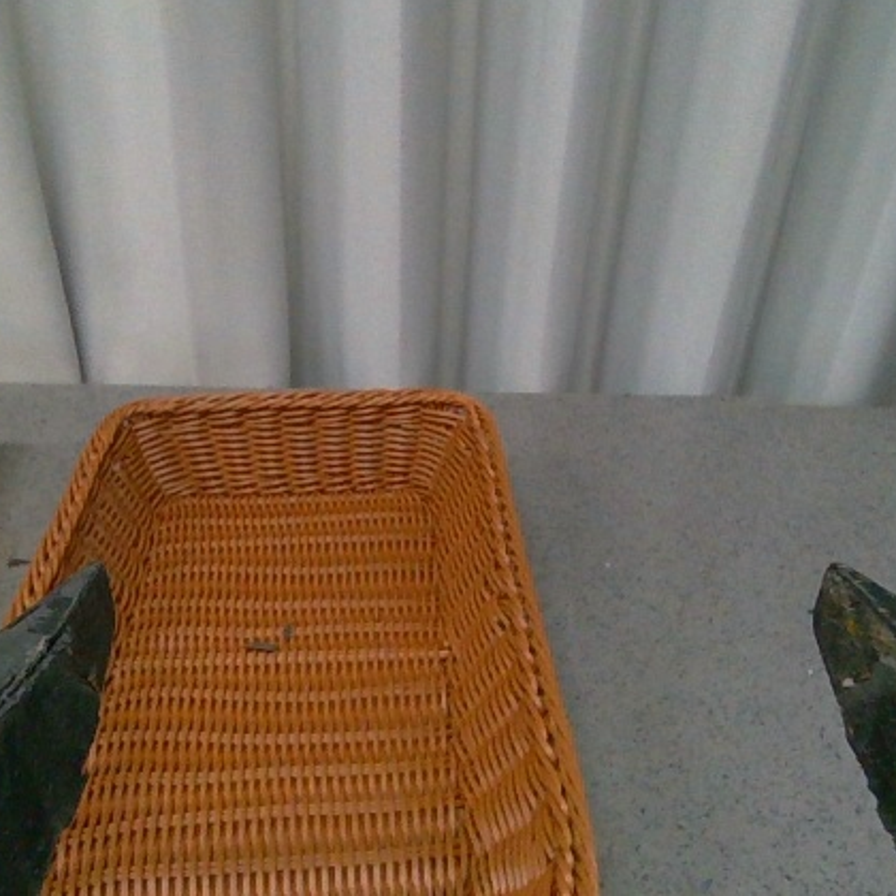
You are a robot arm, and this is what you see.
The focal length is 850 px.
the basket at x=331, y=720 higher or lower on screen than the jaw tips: lower
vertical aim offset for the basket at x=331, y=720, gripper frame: down 26.7 cm
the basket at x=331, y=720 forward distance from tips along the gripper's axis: 19.6 cm
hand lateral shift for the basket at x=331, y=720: left 3.1 cm
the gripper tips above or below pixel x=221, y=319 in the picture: below
